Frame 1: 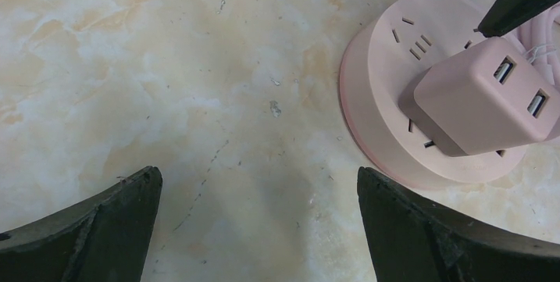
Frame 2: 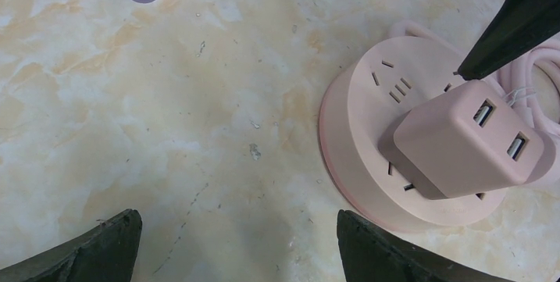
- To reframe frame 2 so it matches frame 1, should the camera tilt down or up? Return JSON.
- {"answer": "down"}
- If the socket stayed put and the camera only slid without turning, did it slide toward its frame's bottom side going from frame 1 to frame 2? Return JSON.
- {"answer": "no"}
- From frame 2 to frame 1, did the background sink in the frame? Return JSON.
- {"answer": "no"}
